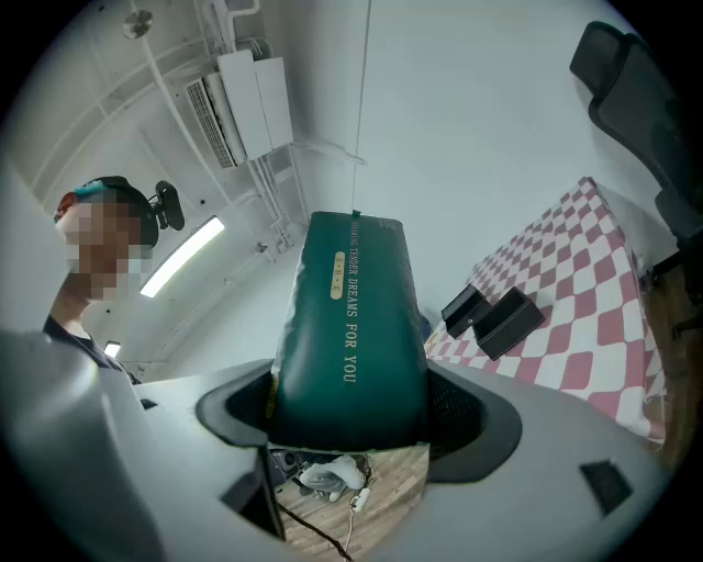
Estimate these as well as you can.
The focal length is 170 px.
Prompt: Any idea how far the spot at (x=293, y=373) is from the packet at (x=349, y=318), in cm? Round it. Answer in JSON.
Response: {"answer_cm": 4}

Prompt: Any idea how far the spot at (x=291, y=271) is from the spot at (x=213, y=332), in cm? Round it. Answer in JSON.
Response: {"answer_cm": 171}

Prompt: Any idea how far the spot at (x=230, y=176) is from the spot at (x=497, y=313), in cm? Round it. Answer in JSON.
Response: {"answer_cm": 260}

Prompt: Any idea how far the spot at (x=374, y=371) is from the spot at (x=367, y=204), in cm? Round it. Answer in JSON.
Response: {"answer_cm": 179}

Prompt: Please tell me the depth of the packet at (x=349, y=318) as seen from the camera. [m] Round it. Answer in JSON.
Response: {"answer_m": 0.10}

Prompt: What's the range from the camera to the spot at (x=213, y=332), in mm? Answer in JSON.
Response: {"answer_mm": 2240}

